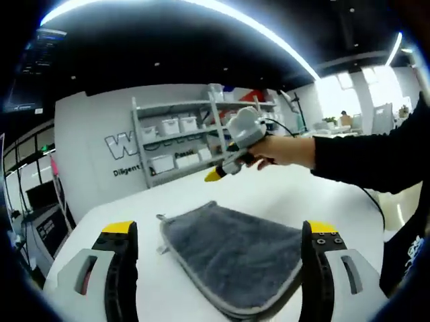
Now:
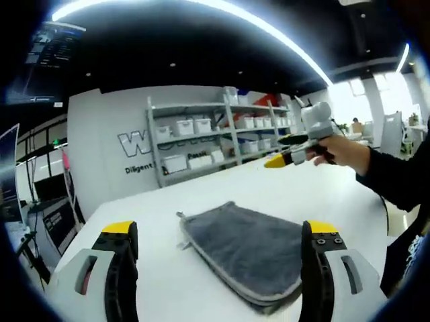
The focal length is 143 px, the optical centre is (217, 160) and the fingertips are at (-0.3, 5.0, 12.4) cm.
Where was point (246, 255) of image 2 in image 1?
[223, 261]
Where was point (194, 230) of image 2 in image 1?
[173, 233]
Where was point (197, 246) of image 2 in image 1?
[174, 251]
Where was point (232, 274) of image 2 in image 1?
[207, 282]
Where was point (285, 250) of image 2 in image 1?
[267, 254]
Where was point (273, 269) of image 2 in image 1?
[251, 278]
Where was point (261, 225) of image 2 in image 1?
[242, 227]
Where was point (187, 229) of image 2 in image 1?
[165, 232]
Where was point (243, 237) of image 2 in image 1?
[222, 240]
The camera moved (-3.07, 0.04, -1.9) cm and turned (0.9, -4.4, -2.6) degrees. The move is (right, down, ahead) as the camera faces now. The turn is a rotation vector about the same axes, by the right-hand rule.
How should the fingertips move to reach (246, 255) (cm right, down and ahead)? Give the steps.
In image 1: (223, 261)
Lens distortion: too large to triangulate
Depth ≈ 18.9 cm
Right of the camera ≈ 4.7 cm
Down from the camera ≈ 15.2 cm
From the fingertips = (right, down, depth) − fingertips = (4.7, 15.2, 18.9) − (-0.3, 5.0, 12.4) = (5.0, 10.2, 6.5) cm
Is that point where the fingertips would close? no
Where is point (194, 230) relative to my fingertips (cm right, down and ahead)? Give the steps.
In image 1: (173, 233)
Lens distortion: too large to triangulate
Depth ≈ 29.8 cm
Right of the camera ≈ -5.2 cm
Down from the camera ≈ 16.1 cm
From the fingertips = (right, down, depth) − fingertips = (-5.2, 16.1, 29.8) − (-0.3, 5.0, 12.4) = (-4.9, 11.1, 17.4) cm
Is that point where the fingertips would close? no
